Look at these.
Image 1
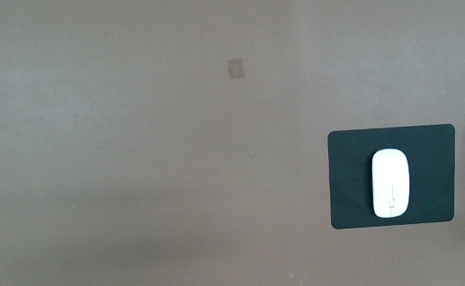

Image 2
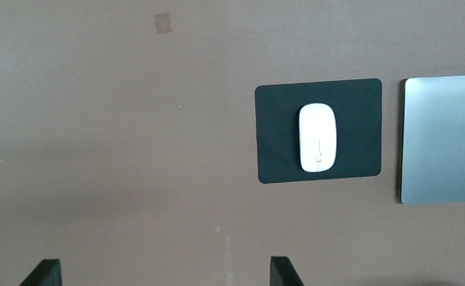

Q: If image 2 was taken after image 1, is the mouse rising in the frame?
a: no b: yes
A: b
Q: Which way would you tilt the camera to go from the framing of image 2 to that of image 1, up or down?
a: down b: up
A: b
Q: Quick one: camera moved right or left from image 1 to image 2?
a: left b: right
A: b
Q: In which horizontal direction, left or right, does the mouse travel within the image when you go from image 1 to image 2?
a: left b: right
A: a
